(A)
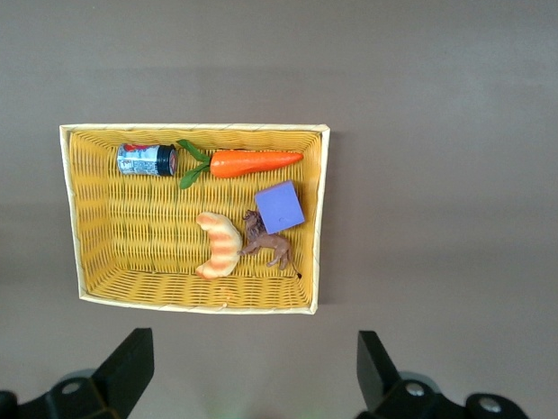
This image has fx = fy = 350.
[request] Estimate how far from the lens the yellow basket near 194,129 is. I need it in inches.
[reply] 19.0 in
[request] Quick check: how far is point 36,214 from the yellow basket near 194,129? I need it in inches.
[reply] 13.7 in
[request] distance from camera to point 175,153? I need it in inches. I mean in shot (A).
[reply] 22.0 in
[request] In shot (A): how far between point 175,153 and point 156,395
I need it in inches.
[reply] 18.1 in
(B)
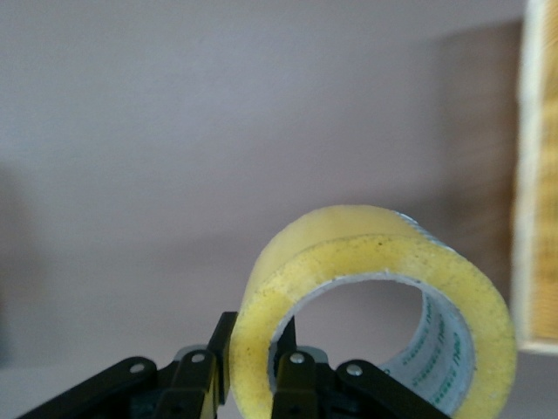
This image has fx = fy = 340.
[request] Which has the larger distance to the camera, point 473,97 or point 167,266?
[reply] point 167,266
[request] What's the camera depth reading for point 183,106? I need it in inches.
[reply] 12.9 in
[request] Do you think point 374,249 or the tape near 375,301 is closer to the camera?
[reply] point 374,249
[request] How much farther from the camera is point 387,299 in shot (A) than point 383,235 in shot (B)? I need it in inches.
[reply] 18.9 in
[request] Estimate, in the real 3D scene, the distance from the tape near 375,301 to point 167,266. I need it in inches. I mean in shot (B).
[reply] 8.7 in
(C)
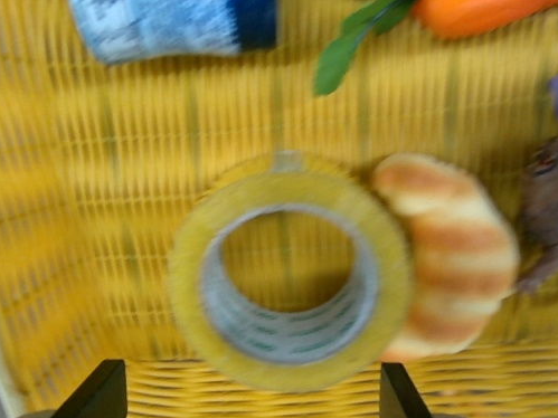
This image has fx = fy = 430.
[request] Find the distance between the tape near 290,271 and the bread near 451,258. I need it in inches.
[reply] 3.5 in
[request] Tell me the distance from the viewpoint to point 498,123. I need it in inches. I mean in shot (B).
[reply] 11.3 in
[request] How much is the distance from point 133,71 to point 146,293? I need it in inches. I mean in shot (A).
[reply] 14.0 in
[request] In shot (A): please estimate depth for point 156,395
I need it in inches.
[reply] 25.9 in
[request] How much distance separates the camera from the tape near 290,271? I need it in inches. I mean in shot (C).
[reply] 9.8 in
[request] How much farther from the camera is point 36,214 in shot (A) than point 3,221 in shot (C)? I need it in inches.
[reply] 15.5 in
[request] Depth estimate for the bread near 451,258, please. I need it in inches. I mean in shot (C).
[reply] 8.0 in
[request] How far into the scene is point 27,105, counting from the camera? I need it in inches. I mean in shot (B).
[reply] 13.7 in
